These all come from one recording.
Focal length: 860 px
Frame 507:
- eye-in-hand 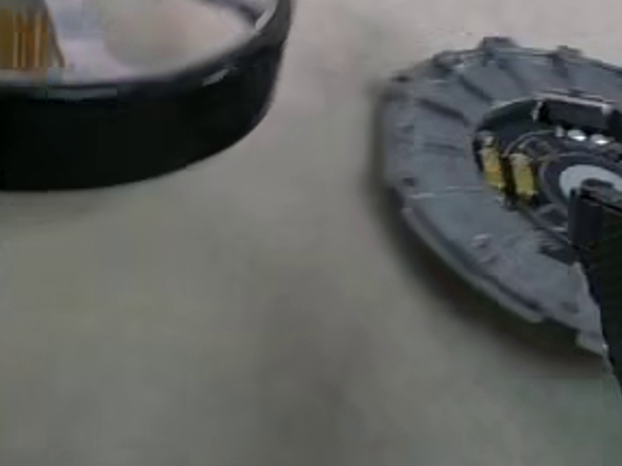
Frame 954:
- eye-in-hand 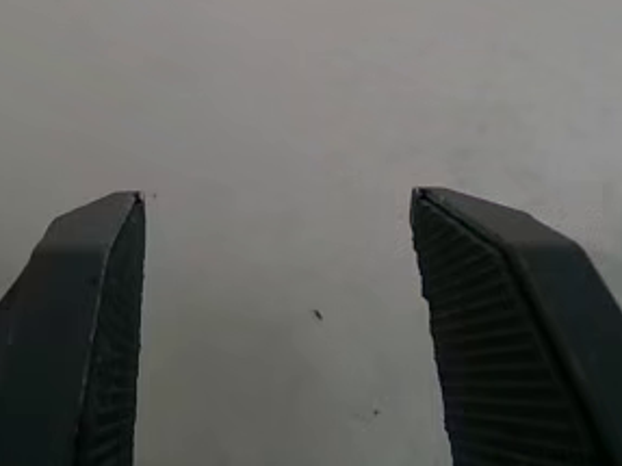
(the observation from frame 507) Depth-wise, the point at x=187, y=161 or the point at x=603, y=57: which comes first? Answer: The point at x=187, y=161 is in front.
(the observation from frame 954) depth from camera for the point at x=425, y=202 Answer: Its depth is about 101 mm.
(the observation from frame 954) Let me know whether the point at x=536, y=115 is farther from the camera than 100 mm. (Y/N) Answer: Y.
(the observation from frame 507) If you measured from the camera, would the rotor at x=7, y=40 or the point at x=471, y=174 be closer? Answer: The rotor at x=7, y=40, I think.
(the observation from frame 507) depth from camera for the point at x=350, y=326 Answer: Roughly 128 mm.
